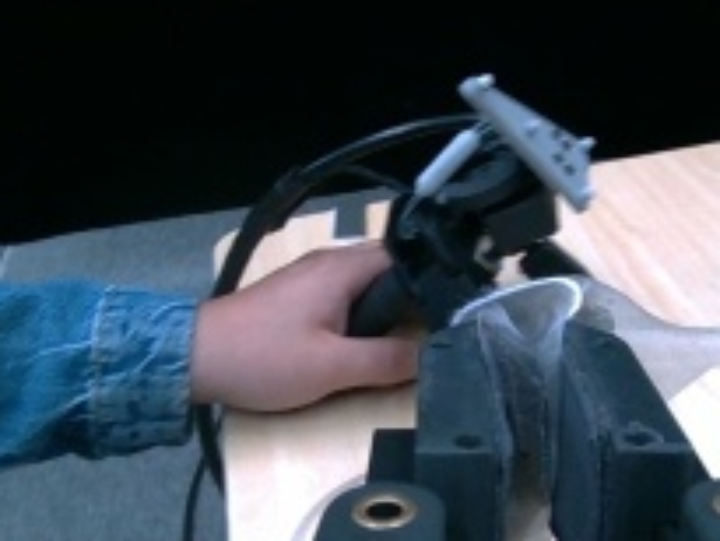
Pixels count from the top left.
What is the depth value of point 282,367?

35 cm

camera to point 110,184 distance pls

143 cm

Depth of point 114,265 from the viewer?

166 cm

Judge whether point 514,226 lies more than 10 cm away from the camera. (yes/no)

Yes

